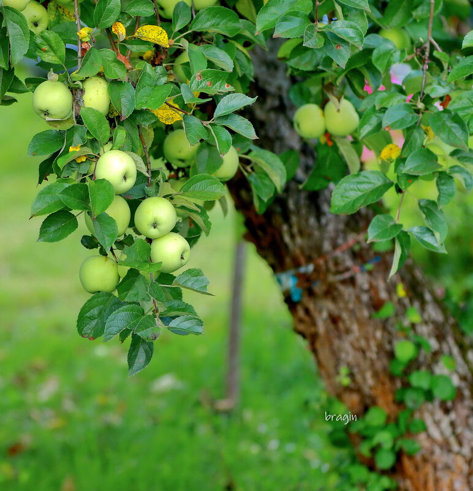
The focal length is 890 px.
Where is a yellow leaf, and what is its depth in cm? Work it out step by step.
Location: (153, 35)
Endpoints: (137, 30), (168, 40)
Size in pixels = sqrt((168 - 137)^2 + (40 - 30)^2) = 33 px
Physical size: about 4.7 cm
Depth = focal length * physical size / size in pixels = 890 * 4.7 / 33 = 126.8 cm
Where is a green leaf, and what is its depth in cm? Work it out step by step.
Location: (358, 191)
Endpoints: (330, 207), (386, 177)
Size in pixels = sqrt((386 - 330)^2 + (207 - 177)^2) = 64 px
Physical size: about 10.3 cm
Depth = focal length * physical size / size in pixels = 890 * 10.3 / 64 = 143.2 cm
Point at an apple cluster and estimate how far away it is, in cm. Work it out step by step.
Location: (326, 119)
Endpoints: (294, 122), (359, 116)
Size in pixels = sqrt((359 - 294)^2 + (122 - 116)^2) = 65 px
Physical size: about 11.8 cm
Depth = focal length * physical size / size in pixels = 890 * 11.8 / 65 = 161.6 cm
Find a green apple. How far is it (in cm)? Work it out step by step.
Location: (116, 214)
Endpoints: (87, 226), (129, 209)
Size in pixels = sqrt((129 - 87)^2 + (226 - 209)^2) = 45 px
Physical size: about 6.3 cm
Depth = focal length * physical size / size in pixels = 890 * 6.3 / 45 = 124.6 cm
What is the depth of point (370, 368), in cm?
207.0
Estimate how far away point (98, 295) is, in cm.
124.8
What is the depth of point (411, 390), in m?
2.02
